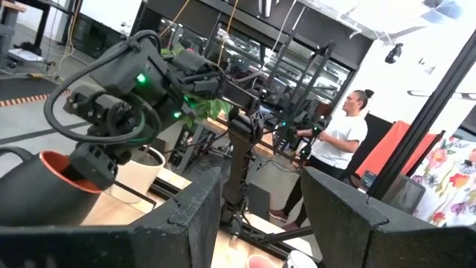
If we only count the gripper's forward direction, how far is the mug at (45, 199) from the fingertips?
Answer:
0.123 metres
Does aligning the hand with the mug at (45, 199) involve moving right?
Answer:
no
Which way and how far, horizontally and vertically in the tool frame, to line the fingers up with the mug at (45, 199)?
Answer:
0.223 metres left, then 0.099 metres down
